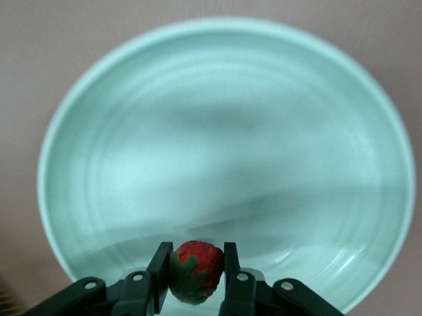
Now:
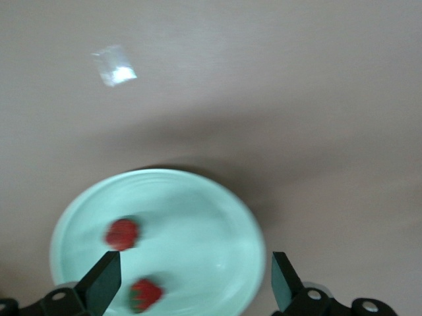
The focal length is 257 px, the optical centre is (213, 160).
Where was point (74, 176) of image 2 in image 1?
[81, 54]
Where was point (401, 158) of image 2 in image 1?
out of view
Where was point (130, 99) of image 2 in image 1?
out of view
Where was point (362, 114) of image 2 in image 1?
out of view
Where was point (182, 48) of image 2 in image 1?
out of view
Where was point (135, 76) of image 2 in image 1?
out of view
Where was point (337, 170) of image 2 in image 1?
out of view
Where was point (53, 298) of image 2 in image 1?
on the gripper
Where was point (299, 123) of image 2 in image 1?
out of view
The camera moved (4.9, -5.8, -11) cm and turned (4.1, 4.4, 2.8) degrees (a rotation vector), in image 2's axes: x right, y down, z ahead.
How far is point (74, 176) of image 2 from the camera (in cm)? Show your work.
Match in image 1: (81, 54)
Lens distortion: small
Without the rotation = (81, 54) rotated by (-4.1, -4.4, -2.8) degrees = (54, 78)
Parallax in y = 78 - 176 = -98 px
Pixels from centre = 78 - 160 = -82 px
Depth = (focal length * move down - pixels from centre * move ahead) / parallax = (257 * (-5.8) - (-82) * (-11)) / (-98) = (-1490.6 - 902) / (-98) = -2392.6 / (-98) = 24.4 cm
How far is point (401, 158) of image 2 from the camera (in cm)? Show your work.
Match in image 1: out of view, so can't triangulate
Depth by eye ≈ 25.9 cm
